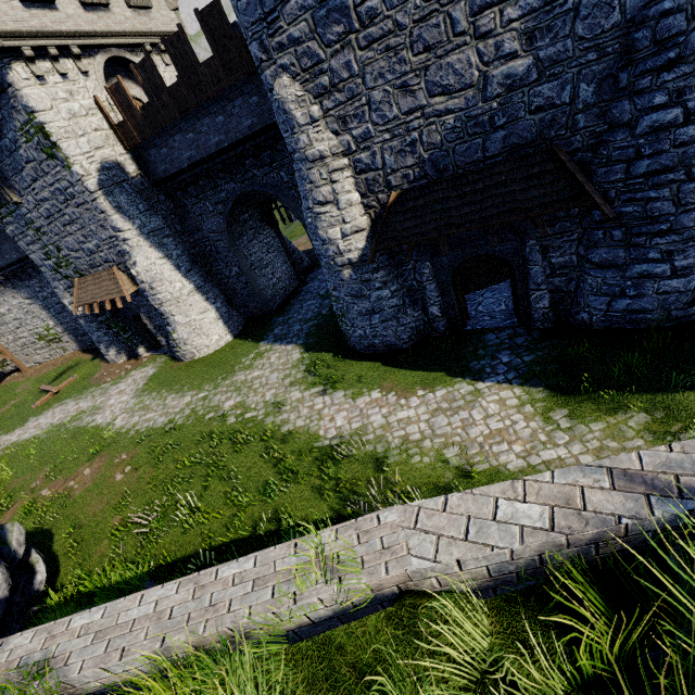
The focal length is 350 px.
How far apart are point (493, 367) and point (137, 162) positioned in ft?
60.7

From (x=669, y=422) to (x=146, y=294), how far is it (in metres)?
20.8

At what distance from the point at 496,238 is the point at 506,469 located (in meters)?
5.92

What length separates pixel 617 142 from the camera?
7832 mm

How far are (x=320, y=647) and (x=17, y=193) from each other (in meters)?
24.1

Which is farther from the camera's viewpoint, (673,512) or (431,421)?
(431,421)

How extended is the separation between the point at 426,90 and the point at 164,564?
45.5ft

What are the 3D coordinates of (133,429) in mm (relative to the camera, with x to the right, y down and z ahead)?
(-9711, 3712, 15734)

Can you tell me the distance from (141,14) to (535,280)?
2219cm

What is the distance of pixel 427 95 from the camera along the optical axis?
8766mm

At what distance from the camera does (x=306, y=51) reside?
9.12m

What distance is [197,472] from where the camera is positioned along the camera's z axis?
11.8 metres

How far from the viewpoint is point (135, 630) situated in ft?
9.45

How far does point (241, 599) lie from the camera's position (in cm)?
276

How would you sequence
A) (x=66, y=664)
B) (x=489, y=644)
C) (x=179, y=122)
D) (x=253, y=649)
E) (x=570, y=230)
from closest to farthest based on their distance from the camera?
(x=489, y=644) → (x=253, y=649) → (x=66, y=664) → (x=570, y=230) → (x=179, y=122)

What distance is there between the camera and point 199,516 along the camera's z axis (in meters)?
10.1

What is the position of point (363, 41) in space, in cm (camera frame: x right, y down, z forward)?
(39, -754, 857)

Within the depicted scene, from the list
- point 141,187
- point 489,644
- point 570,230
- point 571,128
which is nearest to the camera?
point 489,644

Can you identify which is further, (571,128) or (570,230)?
(570,230)

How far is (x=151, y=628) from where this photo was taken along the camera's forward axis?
9.33 ft

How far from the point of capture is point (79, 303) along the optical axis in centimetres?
2028

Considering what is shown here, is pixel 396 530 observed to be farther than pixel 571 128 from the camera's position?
No

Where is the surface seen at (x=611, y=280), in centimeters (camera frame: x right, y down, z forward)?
(709, -179, 932)
